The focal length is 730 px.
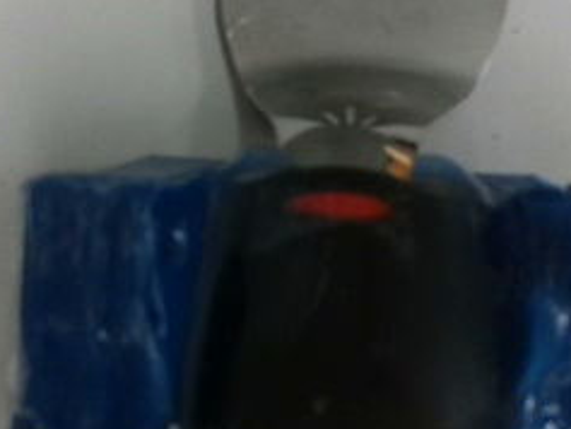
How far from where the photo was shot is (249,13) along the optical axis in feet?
0.340

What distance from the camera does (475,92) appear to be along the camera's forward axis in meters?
0.105

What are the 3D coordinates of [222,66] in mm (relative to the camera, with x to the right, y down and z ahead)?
(-9, -22, 109)

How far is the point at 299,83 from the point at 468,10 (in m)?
0.026

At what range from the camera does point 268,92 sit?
10.2 cm

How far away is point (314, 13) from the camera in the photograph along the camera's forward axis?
0.335 ft

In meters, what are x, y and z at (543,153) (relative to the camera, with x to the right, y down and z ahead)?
(0.036, -0.009, 0.103)

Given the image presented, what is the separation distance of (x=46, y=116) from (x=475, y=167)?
0.207 feet

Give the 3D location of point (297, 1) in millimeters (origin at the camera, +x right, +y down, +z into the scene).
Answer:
(2, -30, 103)

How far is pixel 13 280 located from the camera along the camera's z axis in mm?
106

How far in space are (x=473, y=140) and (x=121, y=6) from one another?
57mm

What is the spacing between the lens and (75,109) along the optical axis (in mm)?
110

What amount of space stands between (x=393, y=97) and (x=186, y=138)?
0.100ft

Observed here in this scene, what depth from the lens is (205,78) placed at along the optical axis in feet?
0.357

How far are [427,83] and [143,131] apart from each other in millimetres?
42

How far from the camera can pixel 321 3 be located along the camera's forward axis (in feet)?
0.336

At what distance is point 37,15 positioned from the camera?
11.4 centimetres
